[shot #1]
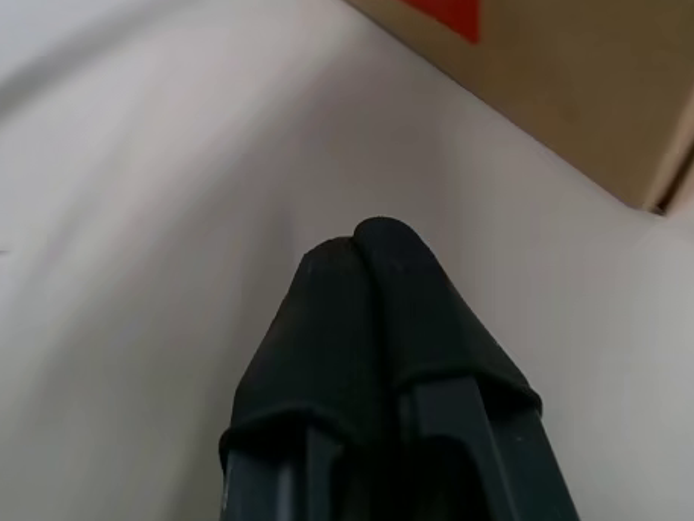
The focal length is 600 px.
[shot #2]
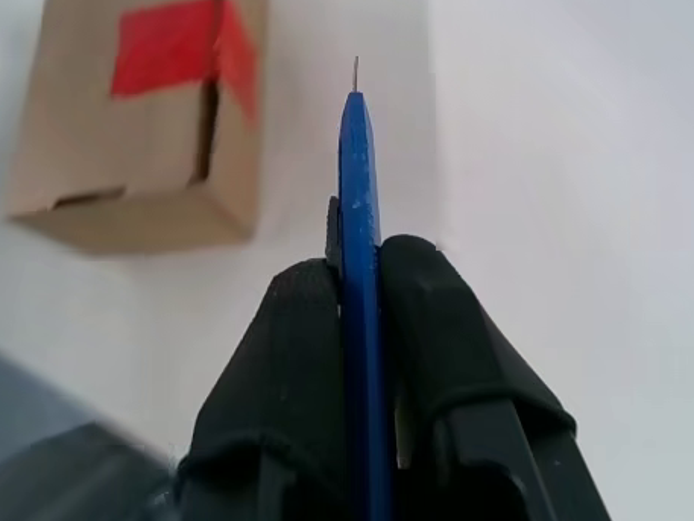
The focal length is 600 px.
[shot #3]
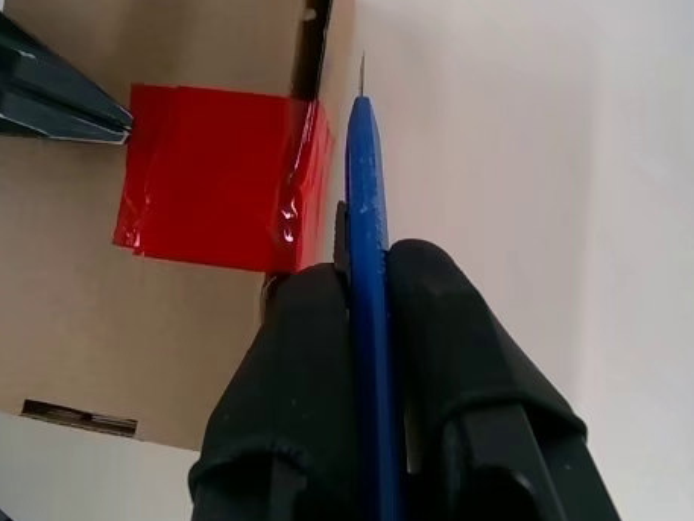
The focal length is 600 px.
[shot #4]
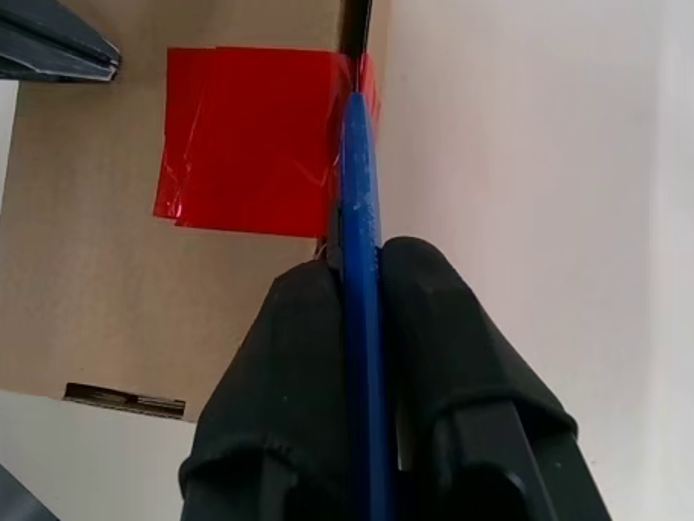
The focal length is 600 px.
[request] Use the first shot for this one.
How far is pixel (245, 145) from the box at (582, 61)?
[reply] 3.3 inches.
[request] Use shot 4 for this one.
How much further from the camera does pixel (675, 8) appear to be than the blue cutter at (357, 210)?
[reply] 3.4 inches.
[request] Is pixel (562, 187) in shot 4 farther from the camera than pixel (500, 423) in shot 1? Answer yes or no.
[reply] Yes.
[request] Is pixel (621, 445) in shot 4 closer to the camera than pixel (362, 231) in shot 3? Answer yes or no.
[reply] No.
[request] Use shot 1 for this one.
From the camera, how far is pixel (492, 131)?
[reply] 6.1 inches.
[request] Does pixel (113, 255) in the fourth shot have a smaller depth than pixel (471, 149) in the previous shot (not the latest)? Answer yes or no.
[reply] Yes.
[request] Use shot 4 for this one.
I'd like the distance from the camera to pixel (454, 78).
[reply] 7.6 inches.
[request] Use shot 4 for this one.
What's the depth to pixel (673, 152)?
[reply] 7.0 inches.
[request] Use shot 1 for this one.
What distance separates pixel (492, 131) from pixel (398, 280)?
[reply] 3.7 inches.
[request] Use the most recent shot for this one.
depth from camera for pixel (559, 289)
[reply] 7.2 inches.
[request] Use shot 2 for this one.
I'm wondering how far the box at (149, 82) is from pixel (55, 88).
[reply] 1.9 inches.
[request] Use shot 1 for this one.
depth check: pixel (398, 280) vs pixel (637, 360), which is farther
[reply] Pixel (637, 360).
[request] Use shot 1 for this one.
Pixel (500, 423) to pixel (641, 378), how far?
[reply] 2.5 inches.
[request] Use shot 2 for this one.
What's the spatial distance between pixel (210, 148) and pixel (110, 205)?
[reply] 1.8 inches.
